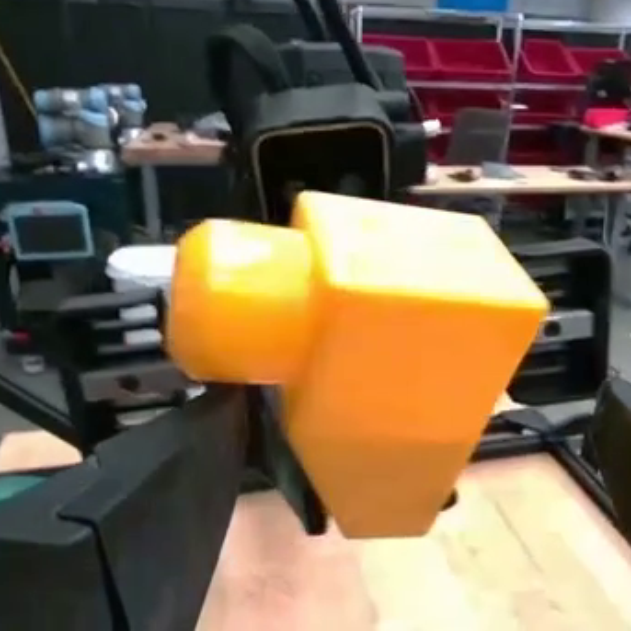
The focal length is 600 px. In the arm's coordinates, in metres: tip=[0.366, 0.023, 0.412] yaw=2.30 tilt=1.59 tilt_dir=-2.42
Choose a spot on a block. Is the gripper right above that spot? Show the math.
Block: at (381, 367)
Going straight down, the gripper lands at: (421, 404)
Offset right in the image ~ -0.008 m
Offset up in the image ~ -0.001 m
Image right, in the arm's axes = (cos(yaw), sin(yaw)) = (cos(2.30), sin(2.30)) = (-0.666, 0.746)
Image up, in the arm's axes = (-sin(yaw), cos(yaw)) = (-0.746, -0.666)
Move = offset right * image right + offset up * image up = -0.008 * (-0.666, 0.746) + (-0.001) * (-0.746, -0.666) = (0.006, -0.005) m
Target = tip + move = (0.366, 0.023) + (0.006, -0.005) = (0.372, 0.018) m
Length of the move = sqrt(0.006**2 + (-0.005)**2) = 0.008 m
Lined up (within 0.02 m)? 0.008 < 0.02, so yes
